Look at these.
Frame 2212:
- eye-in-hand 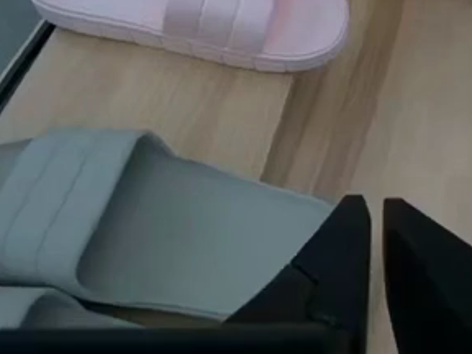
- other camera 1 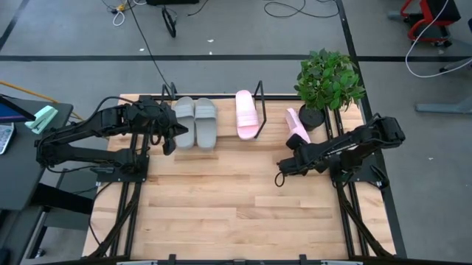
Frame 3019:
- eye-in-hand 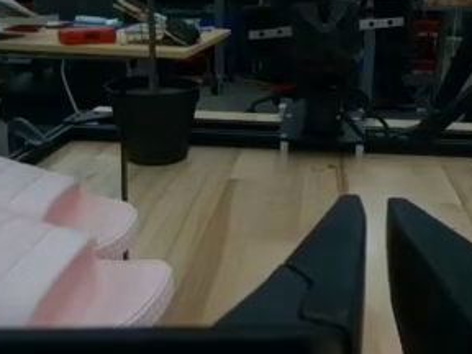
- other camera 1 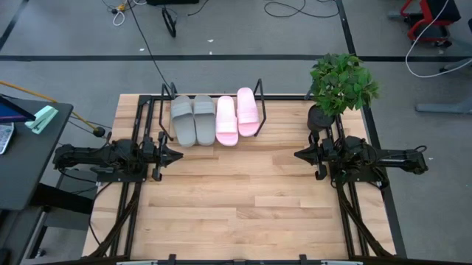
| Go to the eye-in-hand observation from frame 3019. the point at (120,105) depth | 27 inches |
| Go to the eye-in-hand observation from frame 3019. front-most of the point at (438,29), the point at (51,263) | the point at (51,263) |
